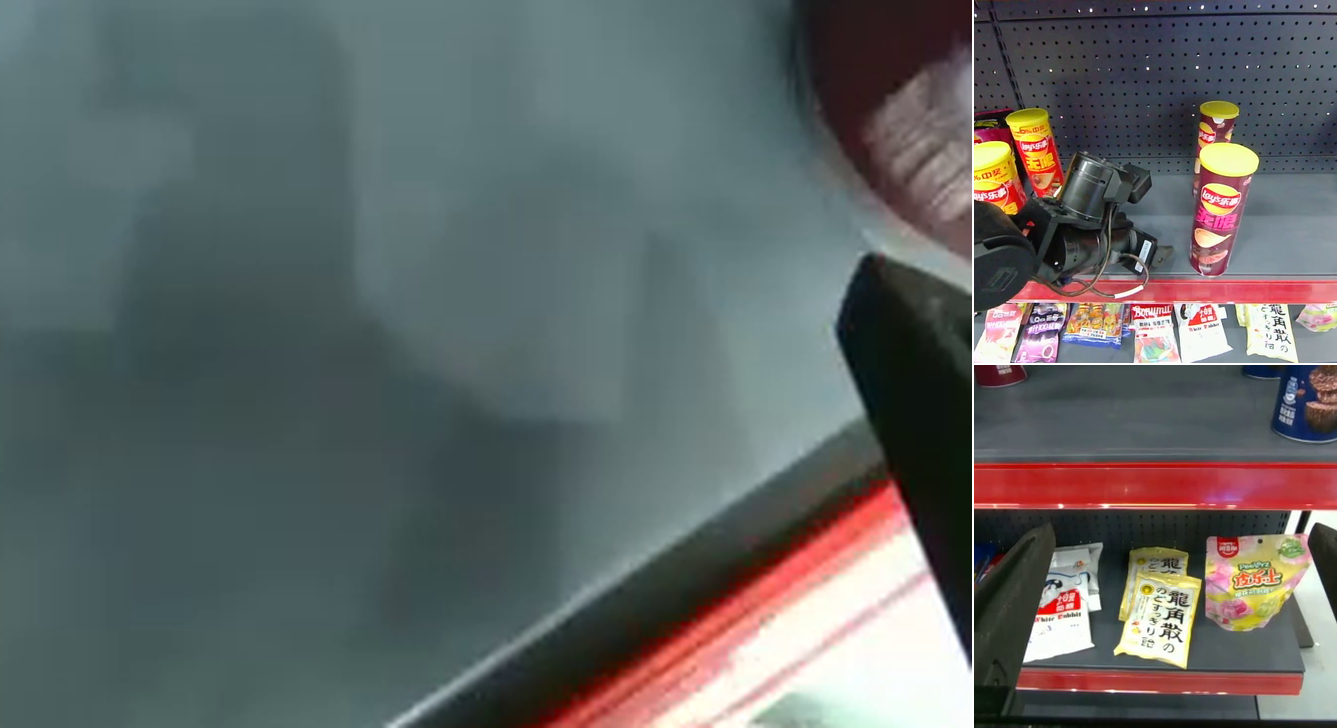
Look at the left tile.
<question>So how far away from us is the surface at 40,175 in this picture? Give it in millimetres. Use a full sentence.</question>
<answer>The distance from the camera to the surface at 40,175 is 177 mm.</answer>
<question>100 mm — is the surface at 638,147 closer than that to the camera?</question>
<answer>No.</answer>
<question>what is distance of the surface at 384,21 to the camera
Give it in millimetres. Use a full sentence.</question>
<answer>The camera is separated from the surface at 384,21 by 188 mm.</answer>
<question>Give me the range from the camera to the surface at 824,552. Give it in millimetres. Use a full sentence.</question>
<answer>Measured from the camera, the surface at 824,552 is 179 mm away.</answer>
